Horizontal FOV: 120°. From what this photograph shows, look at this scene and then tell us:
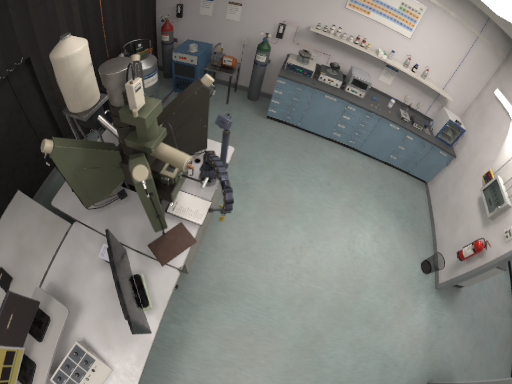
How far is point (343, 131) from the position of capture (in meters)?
3.45

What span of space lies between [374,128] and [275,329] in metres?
2.96

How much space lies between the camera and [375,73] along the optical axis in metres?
3.10

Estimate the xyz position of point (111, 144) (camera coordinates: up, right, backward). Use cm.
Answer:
(32.5, -99.0, -145.2)

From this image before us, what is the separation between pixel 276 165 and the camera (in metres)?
3.26

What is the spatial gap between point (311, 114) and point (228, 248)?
2.22 m

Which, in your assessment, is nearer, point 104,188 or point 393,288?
point 104,188

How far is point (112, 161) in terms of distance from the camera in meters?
1.48

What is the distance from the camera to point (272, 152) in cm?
337.7

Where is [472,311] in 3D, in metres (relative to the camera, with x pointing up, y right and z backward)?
(-1.935, 3.505, -2.504)

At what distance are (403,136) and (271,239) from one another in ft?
8.15

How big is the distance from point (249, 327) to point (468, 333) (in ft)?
11.38

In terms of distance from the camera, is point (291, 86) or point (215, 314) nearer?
point (215, 314)

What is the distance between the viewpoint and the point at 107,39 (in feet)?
7.75

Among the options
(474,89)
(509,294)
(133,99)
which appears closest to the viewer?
(133,99)

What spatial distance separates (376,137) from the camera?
10.900 feet

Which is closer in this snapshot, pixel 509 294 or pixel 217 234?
pixel 217 234

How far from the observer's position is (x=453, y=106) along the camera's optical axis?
2935mm

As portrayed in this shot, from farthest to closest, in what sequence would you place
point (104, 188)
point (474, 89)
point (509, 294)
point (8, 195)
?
point (509, 294) > point (474, 89) > point (8, 195) > point (104, 188)

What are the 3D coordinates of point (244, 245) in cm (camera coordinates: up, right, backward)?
(-57.5, -12.4, -258.1)

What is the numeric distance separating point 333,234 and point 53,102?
146.13 inches

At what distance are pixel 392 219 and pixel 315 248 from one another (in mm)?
1390

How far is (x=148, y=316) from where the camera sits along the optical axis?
54.42 inches
